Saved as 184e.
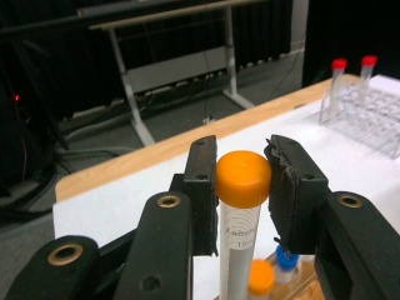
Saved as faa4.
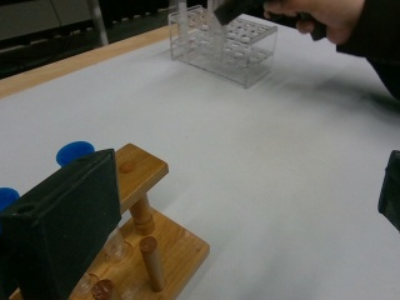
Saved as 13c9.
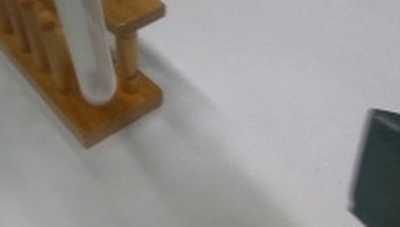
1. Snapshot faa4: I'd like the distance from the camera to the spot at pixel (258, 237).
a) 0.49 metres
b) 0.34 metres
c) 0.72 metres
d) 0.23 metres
d
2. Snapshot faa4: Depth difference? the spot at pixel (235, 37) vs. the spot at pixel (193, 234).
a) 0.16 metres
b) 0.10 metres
a
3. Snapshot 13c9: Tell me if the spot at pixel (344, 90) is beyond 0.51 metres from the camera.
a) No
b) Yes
a
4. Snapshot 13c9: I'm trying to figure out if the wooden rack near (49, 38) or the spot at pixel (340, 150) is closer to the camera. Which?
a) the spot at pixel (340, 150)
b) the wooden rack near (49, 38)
b
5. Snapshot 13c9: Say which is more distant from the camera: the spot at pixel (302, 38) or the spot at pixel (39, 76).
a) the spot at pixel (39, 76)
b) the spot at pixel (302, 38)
b
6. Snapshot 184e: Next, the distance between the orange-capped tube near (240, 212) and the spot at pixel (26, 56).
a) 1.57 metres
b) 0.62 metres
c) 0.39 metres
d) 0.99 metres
a
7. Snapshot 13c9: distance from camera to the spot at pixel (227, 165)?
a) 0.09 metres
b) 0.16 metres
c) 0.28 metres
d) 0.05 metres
c
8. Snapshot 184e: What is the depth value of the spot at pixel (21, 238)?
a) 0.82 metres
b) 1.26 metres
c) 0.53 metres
b
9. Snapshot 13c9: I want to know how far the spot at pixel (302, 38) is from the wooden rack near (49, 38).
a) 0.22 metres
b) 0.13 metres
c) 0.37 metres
a
